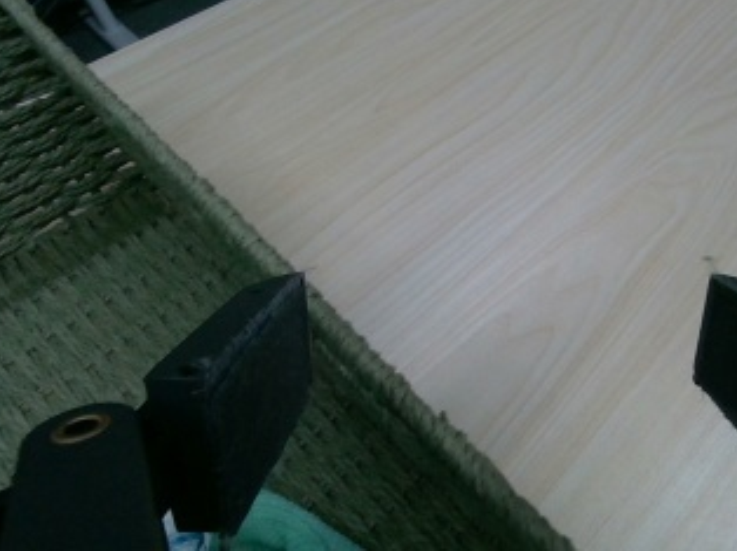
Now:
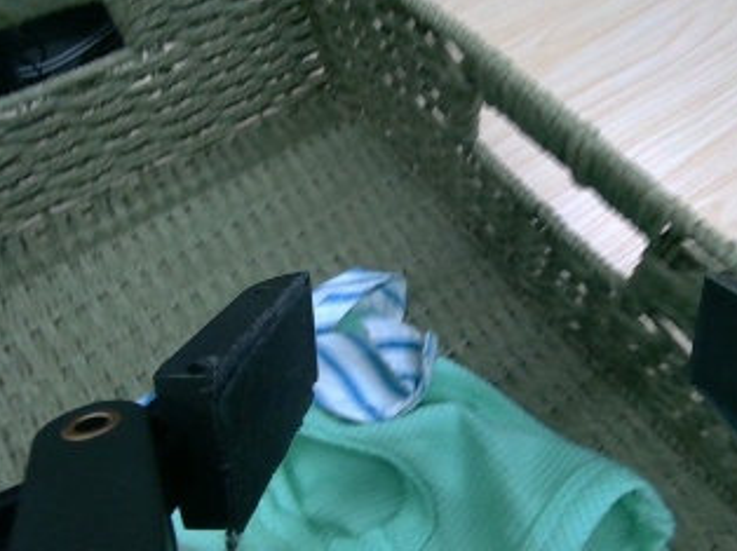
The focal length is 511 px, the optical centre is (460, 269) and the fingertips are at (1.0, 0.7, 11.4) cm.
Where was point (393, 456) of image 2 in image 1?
out of view
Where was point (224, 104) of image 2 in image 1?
[12, 214]
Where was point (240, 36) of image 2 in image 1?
[12, 145]
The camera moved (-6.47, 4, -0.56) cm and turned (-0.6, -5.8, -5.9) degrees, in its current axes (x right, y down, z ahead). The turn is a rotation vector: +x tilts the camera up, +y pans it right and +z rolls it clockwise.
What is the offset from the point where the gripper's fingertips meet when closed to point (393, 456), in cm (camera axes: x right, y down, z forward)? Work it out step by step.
Same point in image 1: out of view, so can't triangulate
Estimated depth ≈ 18.3 cm
Right of the camera = (x − centre x) × depth / focal length = (393 − 460) × 18.3 / 511 = -2.4 cm
Down from the camera = (y − centre y) × depth / focal length = (456 − 269) × 18.3 / 511 = 6.7 cm
From the fingertips = (right, down, depth) − fingertips = (-2.4, 6.7, 18.3) − (1.0, 0.7, 11.4) = (-3.4, 6.0, 6.9) cm
Between the fingers? no
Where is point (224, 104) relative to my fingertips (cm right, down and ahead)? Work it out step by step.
Same point in image 1: (12, 214)
Lens distortion: small
With the camera's turn undone = (12, 214) rotated by (0.6, 5.8, 5.9) degrees = (103, 173)
Disparity in x = 103 − 224 = -121 px
Pixels from centre = 103 − 460 = -357 px
Depth = (focal length × move right − pixels from centre × move ahead) / disparity = (511 × (-6.47) − (-357) × (-0.56)) / (-121) = (-3306.17 − 199.92) / (-121) = -3506.09 / (-121) = 29.0 cm
Right of the camera ≈ -13.5 cm
Down from the camera ≈ -9.5 cm
From the fingertips = (right, down, depth) − fingertips = (-13.5, -9.5, 29.0) − (1.0, 0.7, 11.4) = (-14.5, -10.2, 17.6) cm
Between the fingers? no
